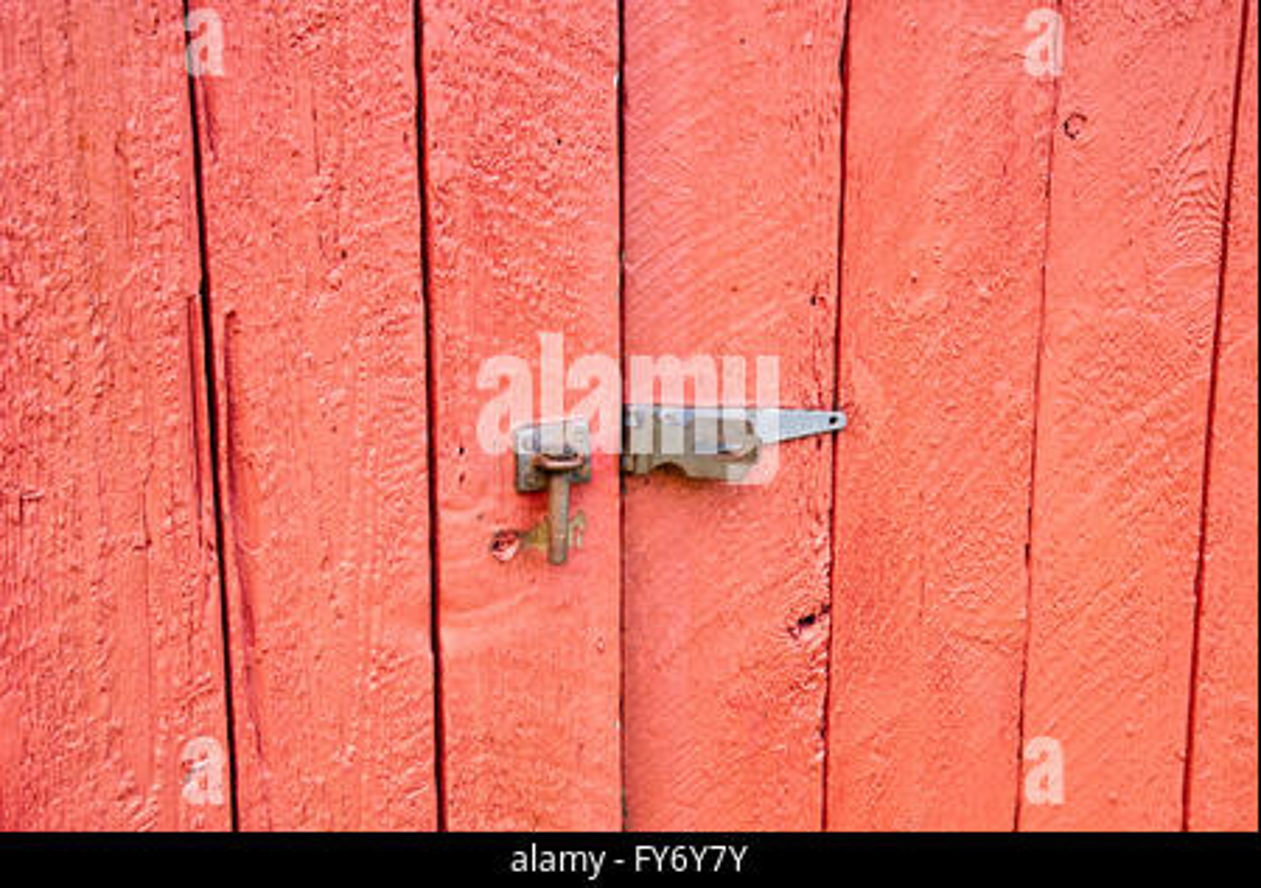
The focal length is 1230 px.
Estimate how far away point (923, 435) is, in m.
0.840
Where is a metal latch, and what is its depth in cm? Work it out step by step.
Location: (657, 449)
Edge pixels: (517, 480), (842, 413)
Size in the image = √((842 − 517)² + (480 − 413)²) = 332 px
True size ≈ 21.5 cm
Depth = focal length × true size / size in the image = 1230 × 21.5 / 332 = 79.7 cm
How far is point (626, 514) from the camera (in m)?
0.807
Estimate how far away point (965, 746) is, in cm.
88.6
